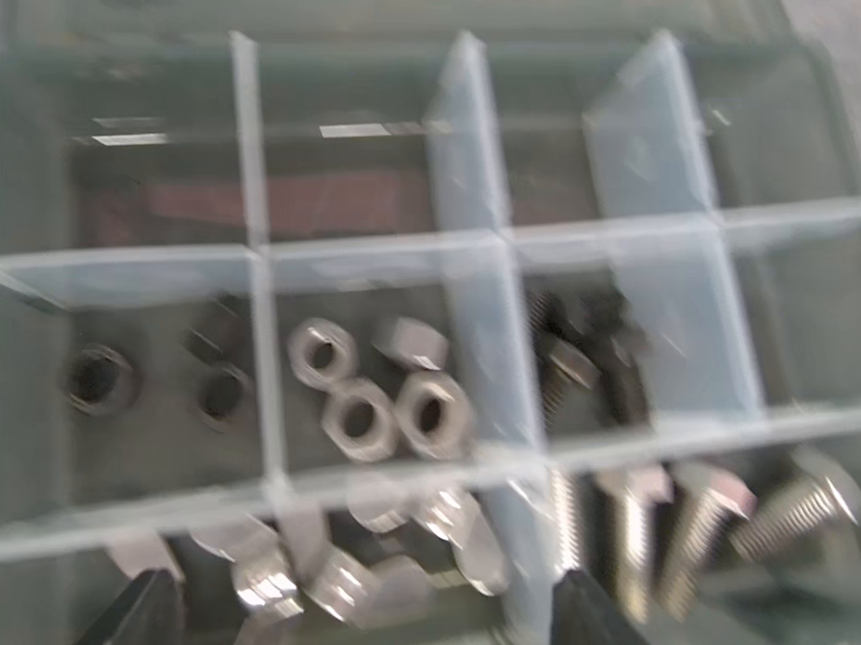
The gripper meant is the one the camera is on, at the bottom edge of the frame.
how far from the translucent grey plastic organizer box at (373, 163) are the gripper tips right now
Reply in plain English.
Around 6.4 in, I'd say.

